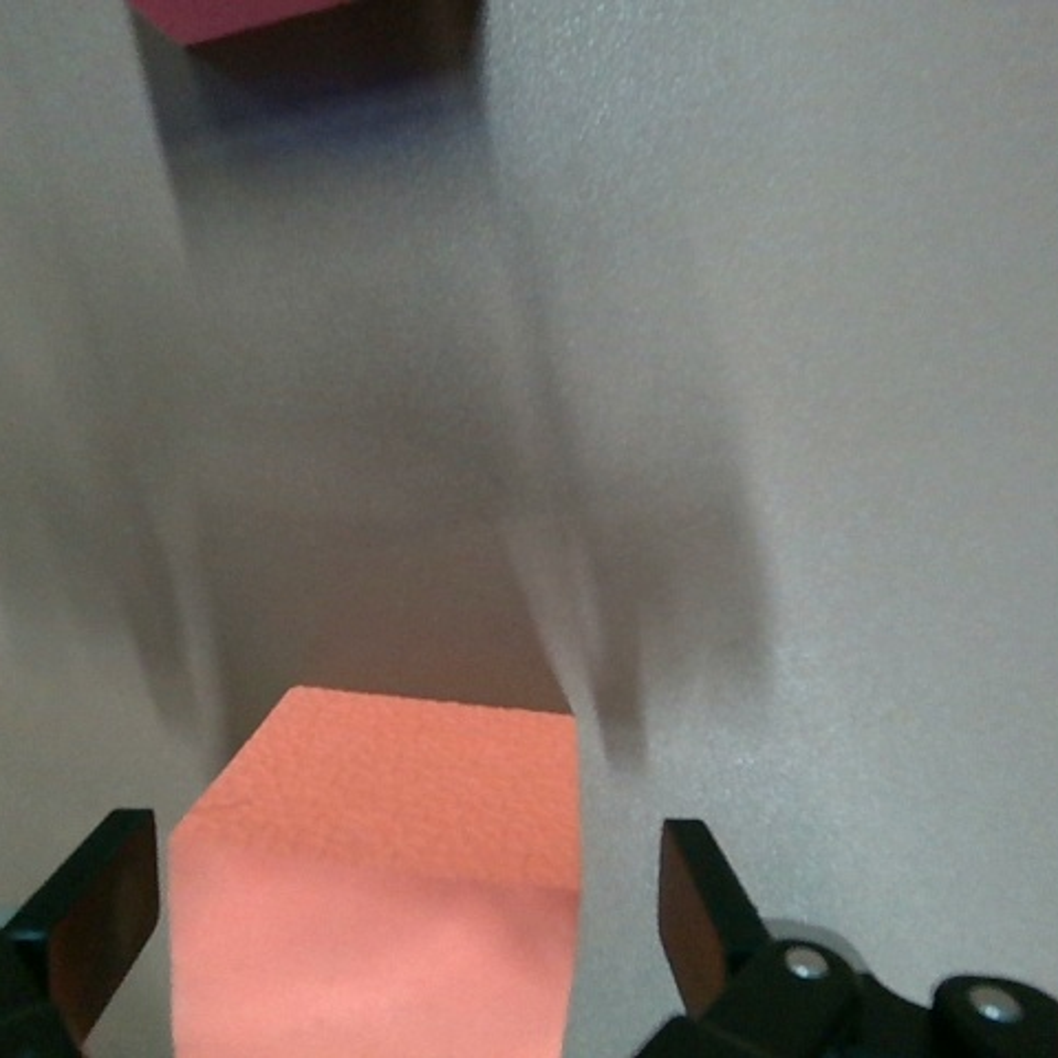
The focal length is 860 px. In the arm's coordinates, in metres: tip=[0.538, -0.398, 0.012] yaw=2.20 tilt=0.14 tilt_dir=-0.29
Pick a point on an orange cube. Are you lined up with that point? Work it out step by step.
Orange cube: at (380, 884)
Going straight down, the gripper lands at: (409, 861)
Offset right in the image ≈ 0.003 m
Offset up in the image ≈ 0.020 m (measured in the arm's xy plane; from this camera angle, the point appears below the landing spot)
Image right, in the arm's axes = (cos(yaw), sin(yaw)) = (cos(2.20), sin(2.20)) = (-0.589, 0.808)
Image up, in the arm's axes = (-sin(yaw), cos(yaw)) = (-0.808, -0.589)
Move = offset right × image right + offset up × image up = 0.003 × (-0.589, 0.808) + 0.020 × (-0.808, -0.589) = (-0.018, -0.009) m
Goal = tip + move = (0.538, -0.398) + (-0.018, -0.009) = (0.520, -0.407) m
Length of the move = √((-0.018)² + (-0.009)²) = 0.02012 m
Lined up (within 0.02 m)? 0.02012 ≥ 0.02, so no
